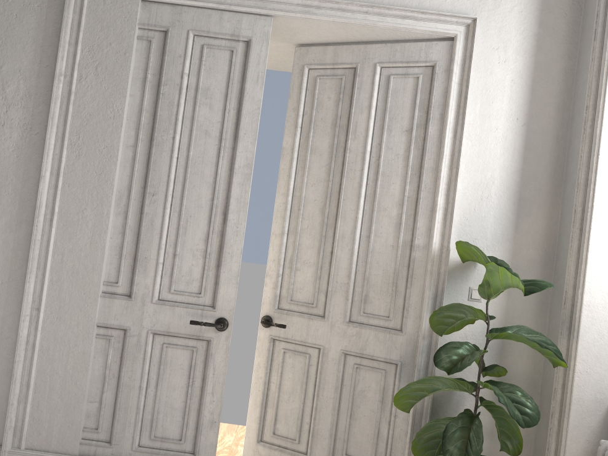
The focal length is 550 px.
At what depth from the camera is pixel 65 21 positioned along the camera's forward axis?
10.5 feet

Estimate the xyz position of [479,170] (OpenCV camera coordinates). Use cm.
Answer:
(101, -33, 317)

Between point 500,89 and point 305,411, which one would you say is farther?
point 305,411

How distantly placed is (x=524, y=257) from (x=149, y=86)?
7.89 feet

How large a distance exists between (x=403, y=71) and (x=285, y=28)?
0.78 meters

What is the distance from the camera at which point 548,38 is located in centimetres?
320

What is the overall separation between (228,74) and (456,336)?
6.64ft

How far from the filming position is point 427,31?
3206 millimetres

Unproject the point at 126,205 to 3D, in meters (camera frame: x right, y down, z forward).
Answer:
(-1.05, -0.13, 3.23)

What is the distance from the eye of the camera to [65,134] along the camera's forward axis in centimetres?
320

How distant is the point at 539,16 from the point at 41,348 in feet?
11.4

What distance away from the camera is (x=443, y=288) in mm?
3105

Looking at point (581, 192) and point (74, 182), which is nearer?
point (581, 192)

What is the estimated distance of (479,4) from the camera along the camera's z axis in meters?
3.22

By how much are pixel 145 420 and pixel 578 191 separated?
272 centimetres

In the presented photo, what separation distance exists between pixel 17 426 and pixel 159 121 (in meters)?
1.94

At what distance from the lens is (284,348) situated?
11.5 feet

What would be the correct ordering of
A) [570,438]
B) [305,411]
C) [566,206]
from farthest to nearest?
[305,411]
[566,206]
[570,438]

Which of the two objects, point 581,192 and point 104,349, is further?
point 104,349

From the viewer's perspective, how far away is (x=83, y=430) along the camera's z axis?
3.17 metres

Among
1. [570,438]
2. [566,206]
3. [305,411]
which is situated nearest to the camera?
[570,438]

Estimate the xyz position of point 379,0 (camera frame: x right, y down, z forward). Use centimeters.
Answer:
(44, -133, 323)

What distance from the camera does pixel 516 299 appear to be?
3137 mm
